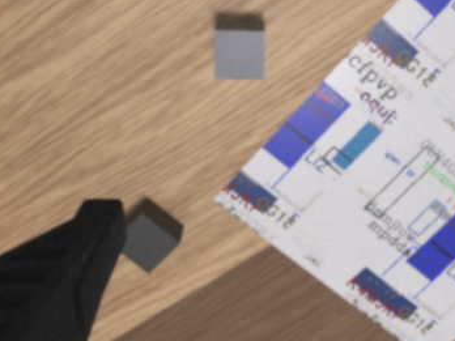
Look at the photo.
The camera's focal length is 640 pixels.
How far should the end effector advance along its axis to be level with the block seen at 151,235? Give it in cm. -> 24.9
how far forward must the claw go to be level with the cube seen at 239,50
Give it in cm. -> 24.6
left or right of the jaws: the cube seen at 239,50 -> left
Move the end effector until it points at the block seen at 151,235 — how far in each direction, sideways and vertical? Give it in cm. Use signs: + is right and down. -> [-9.6, 15.6]
